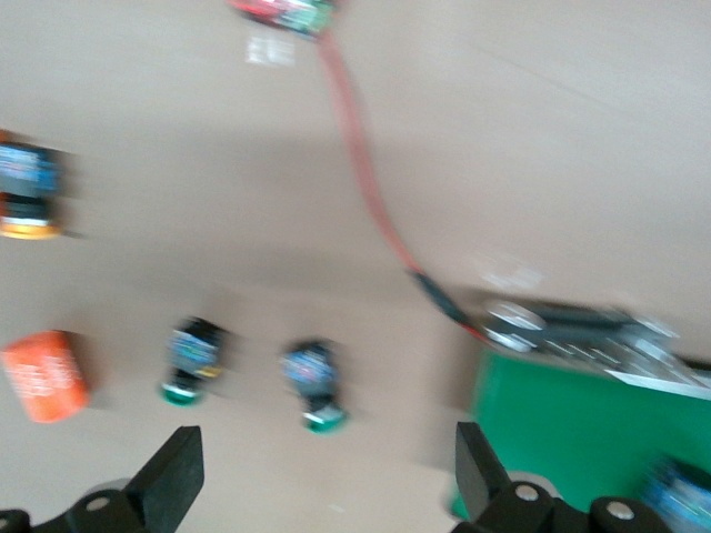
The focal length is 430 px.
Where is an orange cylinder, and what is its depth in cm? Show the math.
Location: (40, 365)
Opposite edges: (29, 337), (61, 418)
Apparent size = sqrt((61 - 29)^2 + (418 - 337)^2) = 87 px
True size: about 8.7 cm
Depth = focal length * true size / apparent size = 430 * 8.7 / 87 = 43.0 cm
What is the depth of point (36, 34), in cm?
33.7
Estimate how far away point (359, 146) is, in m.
0.321
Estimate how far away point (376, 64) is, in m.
0.301
